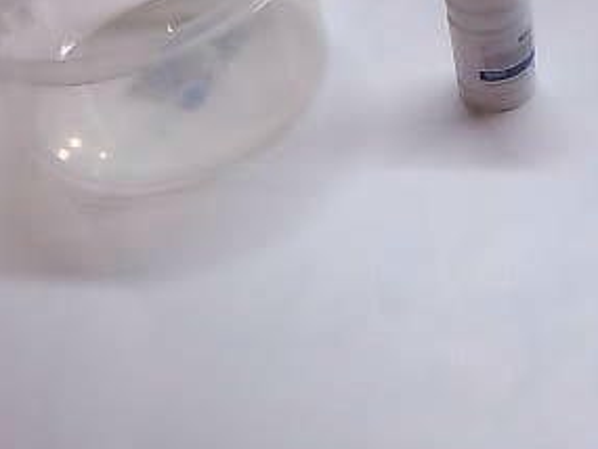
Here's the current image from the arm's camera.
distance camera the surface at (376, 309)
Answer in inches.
roughly 13.2 in

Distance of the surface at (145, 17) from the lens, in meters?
roughly 0.483 m

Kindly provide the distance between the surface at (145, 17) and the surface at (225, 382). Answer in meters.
roughly 0.225 m

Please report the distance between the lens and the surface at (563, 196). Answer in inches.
roughly 13.7 in

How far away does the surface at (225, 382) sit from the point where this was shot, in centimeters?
roughly 33.2 cm

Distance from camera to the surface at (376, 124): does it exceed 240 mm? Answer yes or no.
yes

